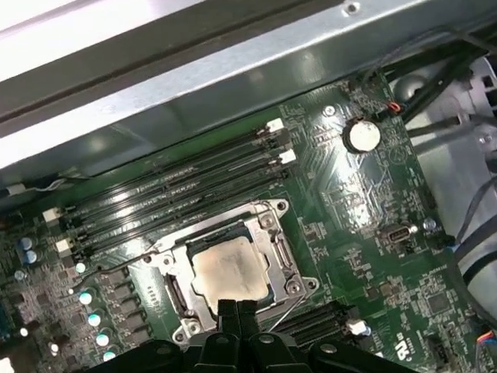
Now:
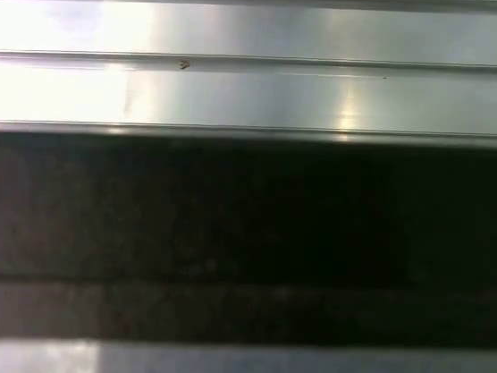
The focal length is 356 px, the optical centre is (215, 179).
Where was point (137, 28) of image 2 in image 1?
[75, 36]
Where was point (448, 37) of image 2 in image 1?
out of view
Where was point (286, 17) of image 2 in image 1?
out of view
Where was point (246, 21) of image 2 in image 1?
out of view
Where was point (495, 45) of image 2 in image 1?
out of view
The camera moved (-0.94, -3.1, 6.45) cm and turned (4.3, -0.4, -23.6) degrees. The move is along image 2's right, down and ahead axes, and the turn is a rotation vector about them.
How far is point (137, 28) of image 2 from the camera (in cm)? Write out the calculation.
Match in image 1: (75, 36)
Lens distortion: small
Corrected for the turn = (75, 36) rotated by (-4.3, 0.4, 23.6) degrees = (143, 24)
Disparity in x = 143 − 137 = 6 px, too small to triangulate
Depth by eye ≈ 20.1 cm
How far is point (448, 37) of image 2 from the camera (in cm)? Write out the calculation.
Match in image 1: out of view, so can't triangulate
Depth by eye ≈ 20.3 cm
